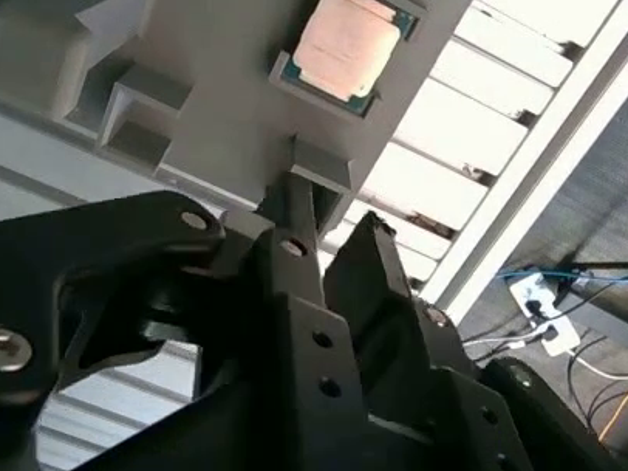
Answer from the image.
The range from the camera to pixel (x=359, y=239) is 147 millimetres.
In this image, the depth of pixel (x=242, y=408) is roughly 81 millimetres.
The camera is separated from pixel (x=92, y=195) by 359 millimetres.
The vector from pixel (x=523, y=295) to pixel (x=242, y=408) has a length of 1353 millimetres.
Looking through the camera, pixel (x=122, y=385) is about 428 millimetres away.
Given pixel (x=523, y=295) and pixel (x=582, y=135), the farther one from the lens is pixel (x=523, y=295).
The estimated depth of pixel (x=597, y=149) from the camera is 1222 millimetres.
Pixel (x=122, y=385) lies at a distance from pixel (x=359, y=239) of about 334 millimetres.
